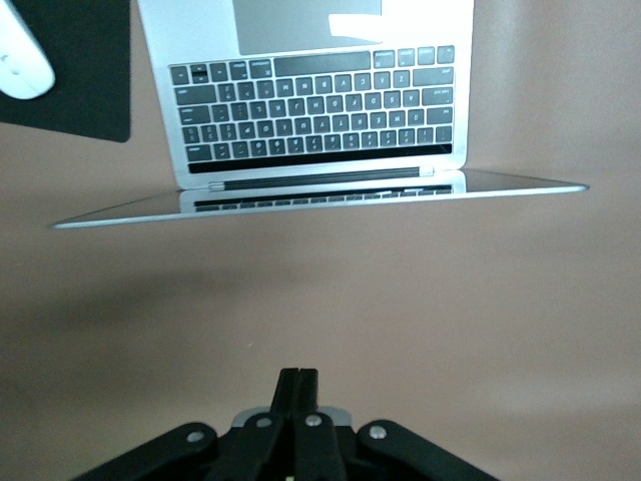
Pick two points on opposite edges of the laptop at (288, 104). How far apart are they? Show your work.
Physical size ~ 30.3 cm
Endpoints: (162, 110), (468, 97)
Size in the image = sqrt((468 - 162)**2 + (110 - 97)**2) = 306 px
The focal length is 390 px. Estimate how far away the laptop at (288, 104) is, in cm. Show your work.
Distance = focal length * physical size / size in the image = 390 * 30.3 / 306 = 38.6 cm
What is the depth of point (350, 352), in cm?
48.8
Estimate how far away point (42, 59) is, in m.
0.354
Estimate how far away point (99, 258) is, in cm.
44.0
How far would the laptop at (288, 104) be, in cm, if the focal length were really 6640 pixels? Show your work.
Distance = focal length * physical size / size in the image = 6640 * 30.3 / 306 = 657.5 cm
